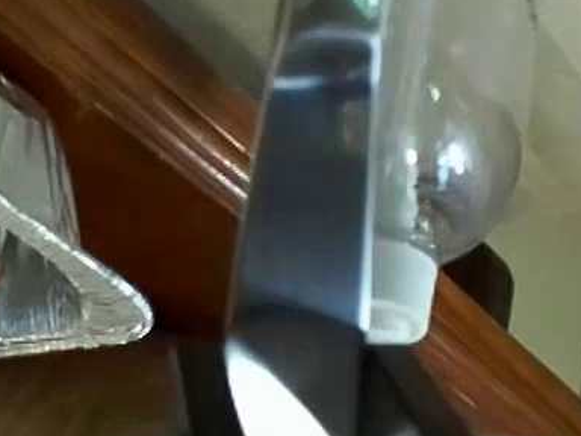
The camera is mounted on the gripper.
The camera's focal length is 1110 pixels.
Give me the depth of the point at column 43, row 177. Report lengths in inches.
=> 13.2 in.
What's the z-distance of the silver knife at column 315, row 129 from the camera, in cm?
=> 16.1 cm.
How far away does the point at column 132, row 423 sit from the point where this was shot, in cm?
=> 41.3 cm.
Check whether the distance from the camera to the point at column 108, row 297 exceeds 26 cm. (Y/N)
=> Y.
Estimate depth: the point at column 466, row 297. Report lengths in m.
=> 0.536 m.
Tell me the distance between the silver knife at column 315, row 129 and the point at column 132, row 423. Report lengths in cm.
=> 27.4 cm.
